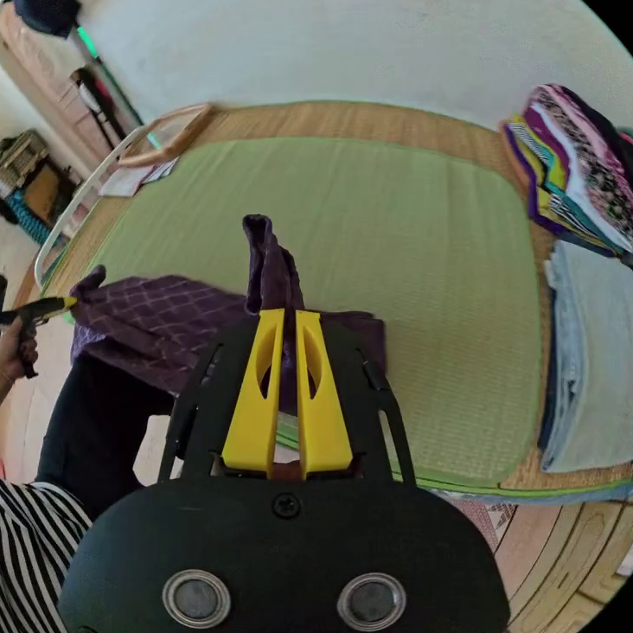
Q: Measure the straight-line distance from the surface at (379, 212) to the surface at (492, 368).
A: 37.9 cm
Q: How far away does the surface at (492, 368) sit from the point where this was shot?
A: 35.4 cm
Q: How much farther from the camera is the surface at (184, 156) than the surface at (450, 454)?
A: 39.7 cm
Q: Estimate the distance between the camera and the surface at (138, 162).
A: 73.1 cm
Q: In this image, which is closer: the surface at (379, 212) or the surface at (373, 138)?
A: the surface at (379, 212)
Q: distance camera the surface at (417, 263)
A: 43.8 cm
